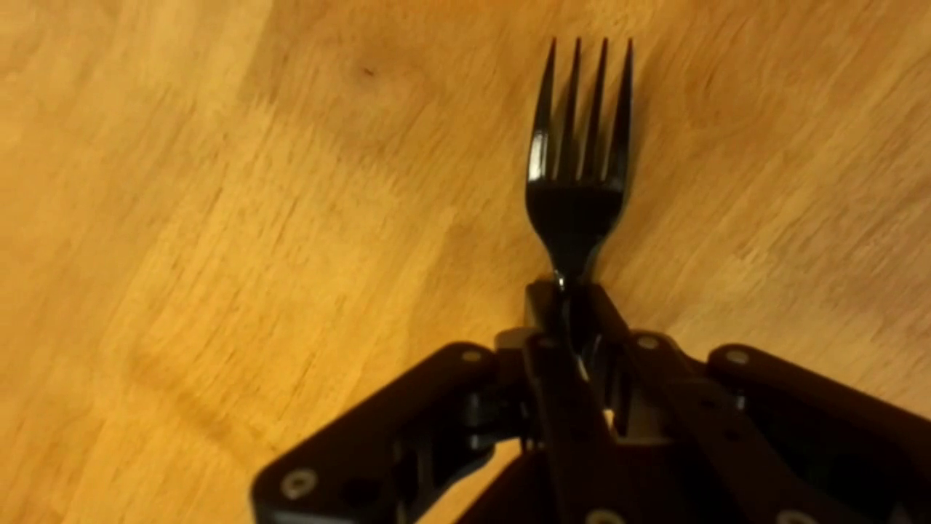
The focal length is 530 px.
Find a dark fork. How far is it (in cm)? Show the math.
Position in the image: (577, 193)
Opposite edges: (529, 161), (627, 167)
Apparent span = √((627 − 529)² + (167 − 161)²) = 98 px
Physical span ≈ 2.8 cm
Distance = focal length × physical span ÷ apparent span = 530 × 2.8 ÷ 98 = 15.1 cm
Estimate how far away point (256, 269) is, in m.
0.179
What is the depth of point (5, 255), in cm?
18.9
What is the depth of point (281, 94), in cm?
16.0
